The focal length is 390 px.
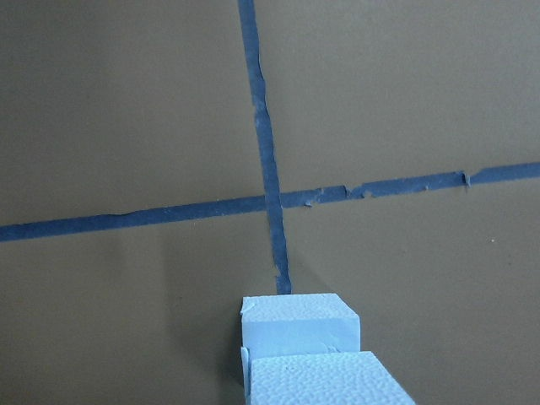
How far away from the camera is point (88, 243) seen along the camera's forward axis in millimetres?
243

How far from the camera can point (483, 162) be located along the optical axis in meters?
0.251

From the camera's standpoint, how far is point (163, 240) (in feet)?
0.801

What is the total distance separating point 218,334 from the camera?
24.5 centimetres

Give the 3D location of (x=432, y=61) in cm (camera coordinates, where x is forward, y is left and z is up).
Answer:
(25.0, -10.3, 9.2)

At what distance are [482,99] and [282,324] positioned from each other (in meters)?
0.191

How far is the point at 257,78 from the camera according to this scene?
9.69 inches

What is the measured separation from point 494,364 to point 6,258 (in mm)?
314

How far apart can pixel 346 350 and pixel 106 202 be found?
164mm

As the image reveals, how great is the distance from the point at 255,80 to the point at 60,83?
0.395 ft

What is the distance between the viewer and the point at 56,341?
0.794 feet

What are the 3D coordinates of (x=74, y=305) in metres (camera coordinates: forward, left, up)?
(0.242, 0.121, -0.062)

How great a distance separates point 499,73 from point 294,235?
16.8 centimetres

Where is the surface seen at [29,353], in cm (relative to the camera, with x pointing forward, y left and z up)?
(24.1, 14.9, -9.2)

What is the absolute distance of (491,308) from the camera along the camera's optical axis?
251 millimetres

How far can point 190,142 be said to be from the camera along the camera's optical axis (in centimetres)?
24.5

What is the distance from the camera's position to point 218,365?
24.5cm

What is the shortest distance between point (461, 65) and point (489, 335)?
0.572ft
